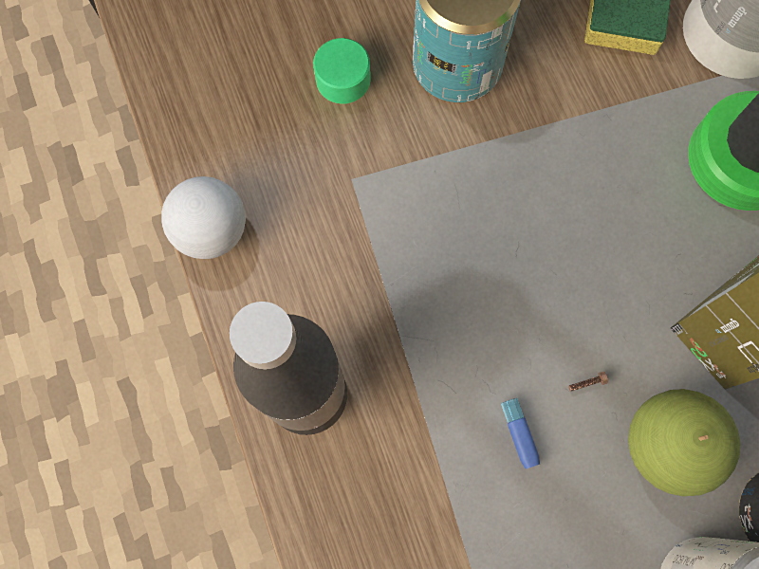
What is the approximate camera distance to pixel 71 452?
4.070ft

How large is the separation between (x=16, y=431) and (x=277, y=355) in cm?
101.0

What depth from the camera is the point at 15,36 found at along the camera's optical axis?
1.421m

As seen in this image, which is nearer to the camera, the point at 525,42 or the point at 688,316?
the point at 688,316

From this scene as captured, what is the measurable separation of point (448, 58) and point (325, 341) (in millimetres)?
252

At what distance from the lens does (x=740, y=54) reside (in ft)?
2.116

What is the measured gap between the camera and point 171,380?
1.267 metres

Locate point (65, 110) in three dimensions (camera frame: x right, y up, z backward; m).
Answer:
(-0.523, 0.290, -1.384)

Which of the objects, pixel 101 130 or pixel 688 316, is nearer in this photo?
pixel 688 316

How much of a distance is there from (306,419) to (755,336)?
287 millimetres

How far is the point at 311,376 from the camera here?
17.99 inches

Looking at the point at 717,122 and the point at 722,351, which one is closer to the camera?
the point at 722,351

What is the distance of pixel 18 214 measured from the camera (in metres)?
1.338

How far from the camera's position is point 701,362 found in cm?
61.5

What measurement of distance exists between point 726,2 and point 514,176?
0.198 meters

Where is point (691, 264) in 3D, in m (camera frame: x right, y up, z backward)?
(0.239, 0.016, -0.637)

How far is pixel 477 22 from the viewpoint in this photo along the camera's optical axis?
0.571 m

